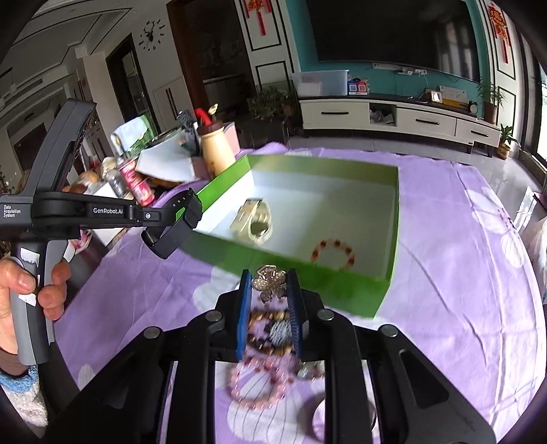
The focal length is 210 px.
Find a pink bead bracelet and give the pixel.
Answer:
[259, 386]

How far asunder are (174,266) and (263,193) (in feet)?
0.695

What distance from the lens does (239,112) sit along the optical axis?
329.0 cm

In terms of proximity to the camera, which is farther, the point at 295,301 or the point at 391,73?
the point at 391,73

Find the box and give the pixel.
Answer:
[392, 239]

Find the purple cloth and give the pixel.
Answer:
(461,273)

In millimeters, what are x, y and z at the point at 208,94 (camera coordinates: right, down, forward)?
(-913, -1875, 2591)

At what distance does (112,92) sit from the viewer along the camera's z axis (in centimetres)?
232.3

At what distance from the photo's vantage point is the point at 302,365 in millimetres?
164

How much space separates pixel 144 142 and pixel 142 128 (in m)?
0.050

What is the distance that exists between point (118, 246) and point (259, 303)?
348 millimetres

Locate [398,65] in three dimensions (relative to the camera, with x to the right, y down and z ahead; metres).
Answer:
(1.144, -1.410, 1.220)

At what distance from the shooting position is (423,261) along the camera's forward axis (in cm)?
21.7

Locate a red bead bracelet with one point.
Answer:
(333, 254)

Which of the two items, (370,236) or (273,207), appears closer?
(370,236)

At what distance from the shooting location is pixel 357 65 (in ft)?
4.619

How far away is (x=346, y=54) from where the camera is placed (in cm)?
133.2

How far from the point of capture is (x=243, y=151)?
609 mm

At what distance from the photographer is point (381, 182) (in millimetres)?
290

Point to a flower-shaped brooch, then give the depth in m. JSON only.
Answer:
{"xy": [269, 287], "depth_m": 0.125}

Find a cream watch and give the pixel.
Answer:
(254, 220)

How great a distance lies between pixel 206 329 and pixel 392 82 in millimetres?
2198

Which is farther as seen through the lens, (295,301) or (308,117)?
(308,117)
